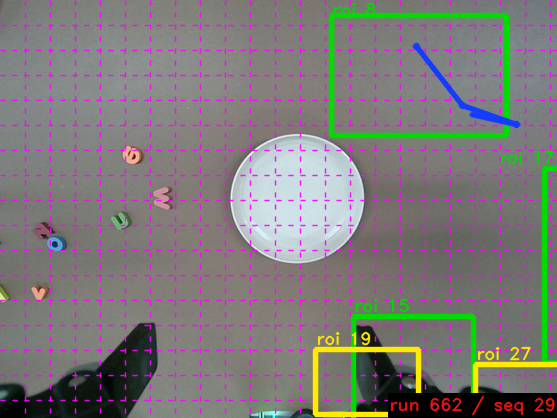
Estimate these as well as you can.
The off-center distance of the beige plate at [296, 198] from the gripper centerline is 0.04 m to the right.
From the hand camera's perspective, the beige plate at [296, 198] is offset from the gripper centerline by 0.04 m up.
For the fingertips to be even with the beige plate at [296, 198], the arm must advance 0.36 m.
